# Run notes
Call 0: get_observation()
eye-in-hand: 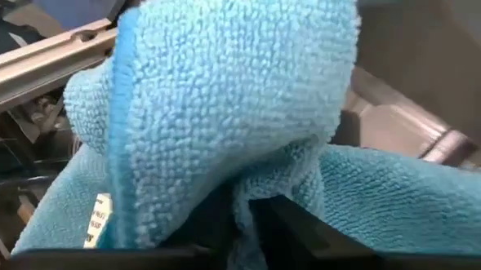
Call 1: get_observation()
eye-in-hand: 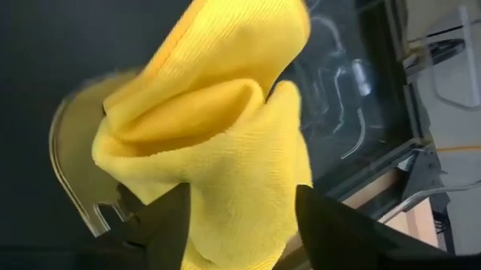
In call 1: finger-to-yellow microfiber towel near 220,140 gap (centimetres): 3
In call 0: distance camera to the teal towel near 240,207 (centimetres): 8
